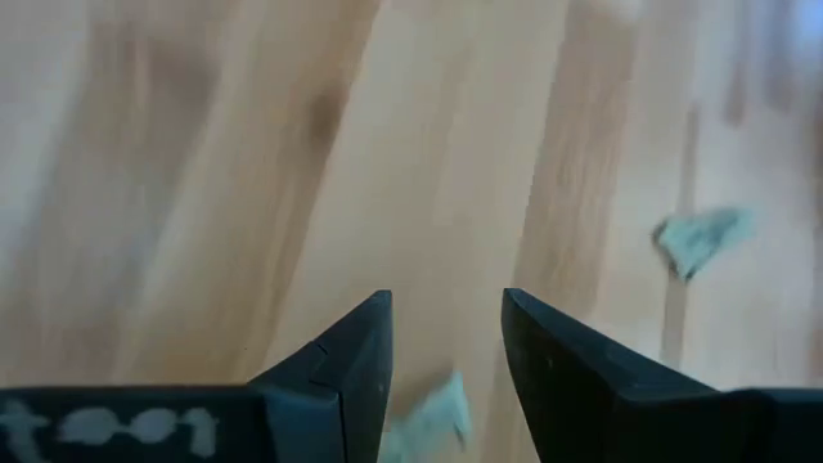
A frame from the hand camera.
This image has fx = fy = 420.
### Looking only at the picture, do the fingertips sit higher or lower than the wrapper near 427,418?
higher

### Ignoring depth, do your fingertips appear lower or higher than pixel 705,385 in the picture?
higher

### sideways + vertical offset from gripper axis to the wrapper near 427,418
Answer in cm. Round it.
1 centimeter left; 6 centimeters down

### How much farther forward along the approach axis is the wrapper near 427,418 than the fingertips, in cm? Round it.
approx. 3 centimeters

